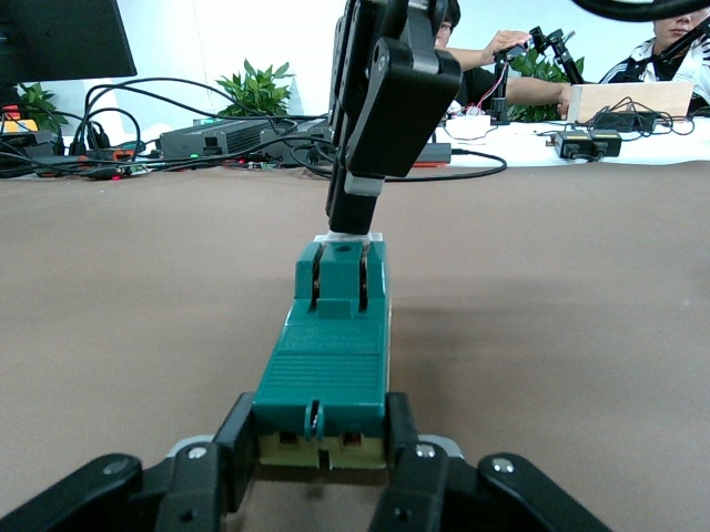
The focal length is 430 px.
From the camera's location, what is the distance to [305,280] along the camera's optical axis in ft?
0.647

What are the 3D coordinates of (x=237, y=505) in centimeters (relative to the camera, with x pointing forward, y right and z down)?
(12.7, -3.6, 7.0)

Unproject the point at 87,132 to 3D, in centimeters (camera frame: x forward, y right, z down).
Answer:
(76.6, -48.7, -24.9)

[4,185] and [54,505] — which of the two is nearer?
[54,505]

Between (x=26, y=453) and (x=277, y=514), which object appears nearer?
(x=277, y=514)

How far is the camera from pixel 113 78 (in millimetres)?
755

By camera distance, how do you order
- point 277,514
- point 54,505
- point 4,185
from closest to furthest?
point 54,505 < point 277,514 < point 4,185

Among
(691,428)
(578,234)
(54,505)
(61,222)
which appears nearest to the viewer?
(54,505)

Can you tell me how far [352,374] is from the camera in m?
0.150

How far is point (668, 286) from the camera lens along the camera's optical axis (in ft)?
0.857

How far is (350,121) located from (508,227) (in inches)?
8.81

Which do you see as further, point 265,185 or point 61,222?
point 265,185

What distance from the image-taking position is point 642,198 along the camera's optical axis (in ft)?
1.427

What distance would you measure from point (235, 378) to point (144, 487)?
91 millimetres

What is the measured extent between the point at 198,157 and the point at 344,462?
621 millimetres

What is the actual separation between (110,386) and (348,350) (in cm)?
11.8

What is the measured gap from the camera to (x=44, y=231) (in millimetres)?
421

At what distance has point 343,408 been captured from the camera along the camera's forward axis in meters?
0.136

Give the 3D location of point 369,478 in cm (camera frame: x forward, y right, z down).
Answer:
(14.6, 0.4, 7.1)

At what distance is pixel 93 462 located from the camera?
10.8 cm

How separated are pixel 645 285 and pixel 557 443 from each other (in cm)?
16.1

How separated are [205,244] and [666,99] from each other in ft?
3.891

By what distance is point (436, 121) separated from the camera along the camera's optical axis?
6.73 inches
